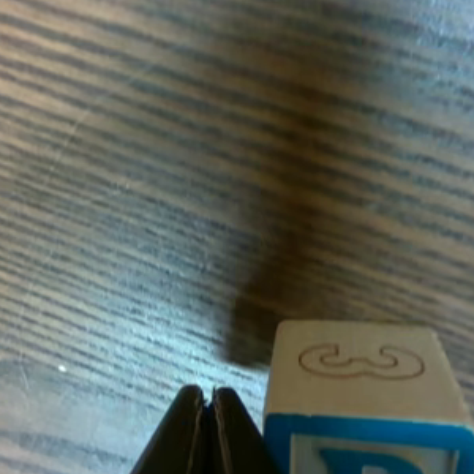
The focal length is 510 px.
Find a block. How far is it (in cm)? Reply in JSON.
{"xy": [370, 433], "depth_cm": 7.5}
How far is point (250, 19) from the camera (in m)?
0.089
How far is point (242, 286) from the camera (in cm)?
10.3
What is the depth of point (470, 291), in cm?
9.4
